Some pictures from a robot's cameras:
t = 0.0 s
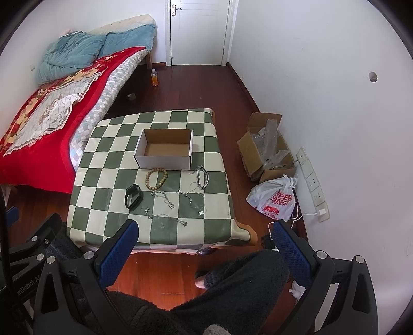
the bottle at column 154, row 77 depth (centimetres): 147.9
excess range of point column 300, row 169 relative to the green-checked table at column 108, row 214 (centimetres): 41.3
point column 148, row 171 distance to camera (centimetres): 49.4
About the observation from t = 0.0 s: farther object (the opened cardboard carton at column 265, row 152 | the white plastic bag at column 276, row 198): opened cardboard carton
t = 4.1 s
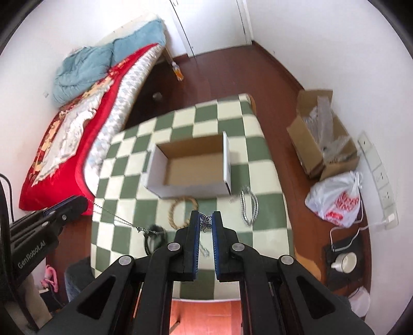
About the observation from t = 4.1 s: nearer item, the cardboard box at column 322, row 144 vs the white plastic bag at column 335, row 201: white plastic bag
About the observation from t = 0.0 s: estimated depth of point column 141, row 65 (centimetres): 183.6
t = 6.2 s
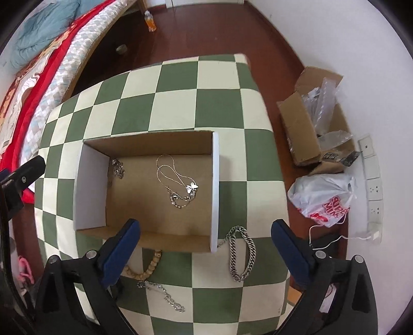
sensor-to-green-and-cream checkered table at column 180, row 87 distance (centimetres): 24.1
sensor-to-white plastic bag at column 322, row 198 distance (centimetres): 46.6
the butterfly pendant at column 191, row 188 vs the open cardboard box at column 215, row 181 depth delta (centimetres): 6.7
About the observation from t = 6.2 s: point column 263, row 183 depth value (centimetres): 20.8
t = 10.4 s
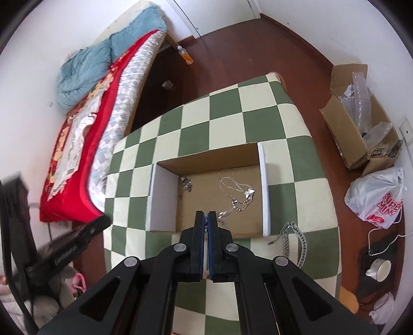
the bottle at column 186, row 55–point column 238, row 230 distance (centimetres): 152.4
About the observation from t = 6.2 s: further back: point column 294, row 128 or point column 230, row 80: point column 294, row 128
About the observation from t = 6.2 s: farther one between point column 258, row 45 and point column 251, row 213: point column 258, row 45
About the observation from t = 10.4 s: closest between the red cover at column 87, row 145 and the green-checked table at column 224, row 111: green-checked table
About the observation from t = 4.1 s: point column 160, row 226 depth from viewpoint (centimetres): 33.3
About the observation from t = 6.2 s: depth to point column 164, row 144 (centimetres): 18.5
